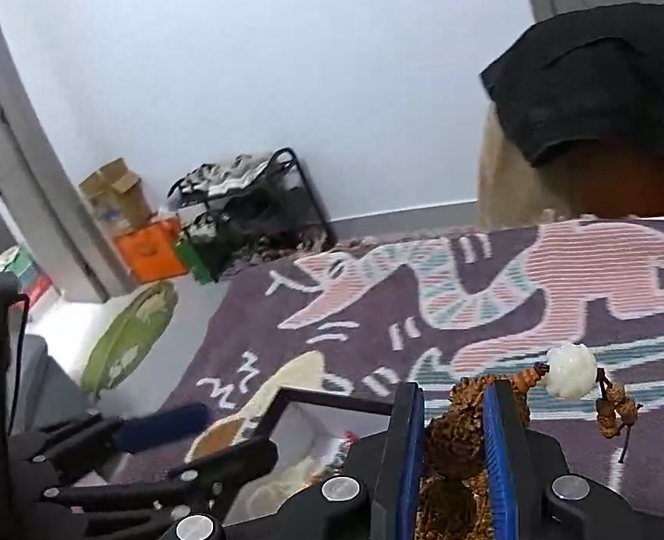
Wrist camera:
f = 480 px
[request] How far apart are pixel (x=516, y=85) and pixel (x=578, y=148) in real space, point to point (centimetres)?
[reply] About 11.4 centimetres
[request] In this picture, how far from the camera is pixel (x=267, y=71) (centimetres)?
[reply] About 176.7 centimetres
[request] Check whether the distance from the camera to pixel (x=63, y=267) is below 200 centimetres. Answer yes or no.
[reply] No
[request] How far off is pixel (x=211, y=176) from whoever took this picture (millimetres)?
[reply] About 1959 millimetres
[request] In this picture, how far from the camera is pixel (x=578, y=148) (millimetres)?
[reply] About 533 millimetres
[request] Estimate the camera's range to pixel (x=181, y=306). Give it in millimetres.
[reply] About 2311 millimetres
